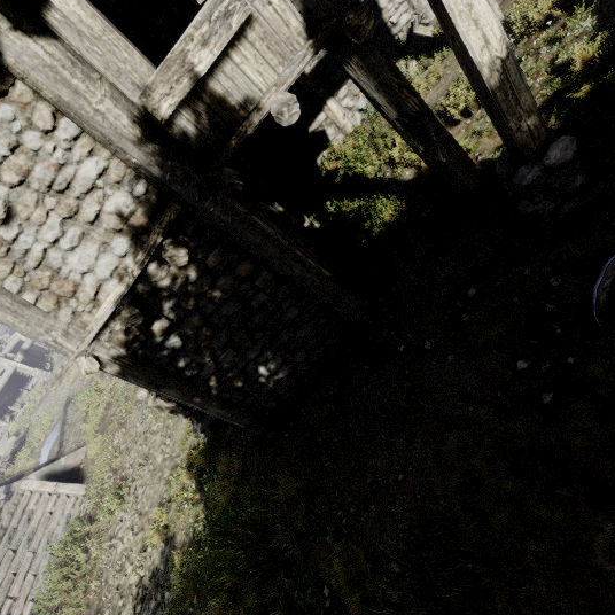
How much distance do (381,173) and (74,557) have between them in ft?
42.5

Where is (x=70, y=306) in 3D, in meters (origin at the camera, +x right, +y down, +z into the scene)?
(-2.99, -0.01, 4.52)

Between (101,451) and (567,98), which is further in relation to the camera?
(101,451)

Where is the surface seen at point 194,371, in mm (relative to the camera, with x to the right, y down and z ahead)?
(-1719, 965, 5480)

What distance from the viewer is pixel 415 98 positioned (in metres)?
4.24

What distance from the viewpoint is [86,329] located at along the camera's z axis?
463 centimetres

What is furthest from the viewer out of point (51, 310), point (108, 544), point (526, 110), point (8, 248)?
point (108, 544)

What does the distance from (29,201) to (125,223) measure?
960mm

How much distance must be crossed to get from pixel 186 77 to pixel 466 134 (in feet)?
14.0

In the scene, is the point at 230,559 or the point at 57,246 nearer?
the point at 57,246

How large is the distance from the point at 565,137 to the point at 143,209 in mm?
4424

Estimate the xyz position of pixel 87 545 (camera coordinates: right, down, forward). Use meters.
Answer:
(-6.15, 6.65, 9.96)

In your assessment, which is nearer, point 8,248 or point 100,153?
point 100,153

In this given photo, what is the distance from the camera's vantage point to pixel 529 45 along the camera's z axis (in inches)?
222

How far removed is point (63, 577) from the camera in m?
9.72

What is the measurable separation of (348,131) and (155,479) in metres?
9.98

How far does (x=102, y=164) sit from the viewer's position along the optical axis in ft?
12.5

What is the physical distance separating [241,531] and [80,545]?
326 inches

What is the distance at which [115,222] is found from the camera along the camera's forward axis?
4141mm

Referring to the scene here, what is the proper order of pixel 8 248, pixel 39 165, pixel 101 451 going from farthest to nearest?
pixel 101 451 → pixel 8 248 → pixel 39 165

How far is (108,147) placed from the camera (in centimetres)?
369

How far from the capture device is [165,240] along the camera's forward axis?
170 inches

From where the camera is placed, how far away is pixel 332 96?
27.4 ft
